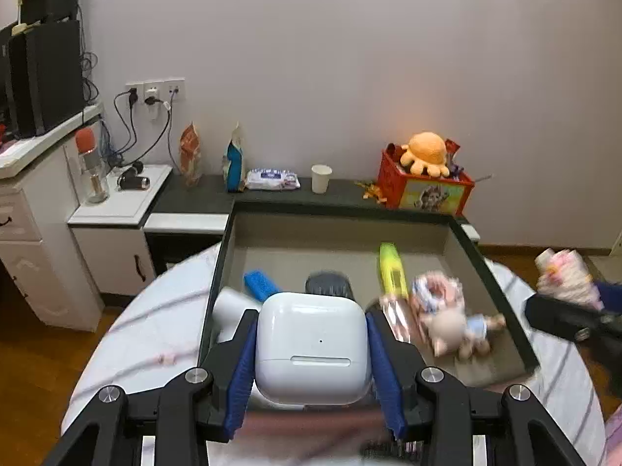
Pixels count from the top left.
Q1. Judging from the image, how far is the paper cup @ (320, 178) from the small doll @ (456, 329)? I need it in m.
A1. roughly 0.888 m

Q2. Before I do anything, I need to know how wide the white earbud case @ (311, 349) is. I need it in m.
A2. roughly 0.040 m

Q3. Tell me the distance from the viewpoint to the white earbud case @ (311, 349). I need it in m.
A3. roughly 0.100 m

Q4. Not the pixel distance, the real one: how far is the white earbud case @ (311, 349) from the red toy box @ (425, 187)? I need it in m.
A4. roughly 1.024 m

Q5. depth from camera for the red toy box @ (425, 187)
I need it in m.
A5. roughly 1.012 m

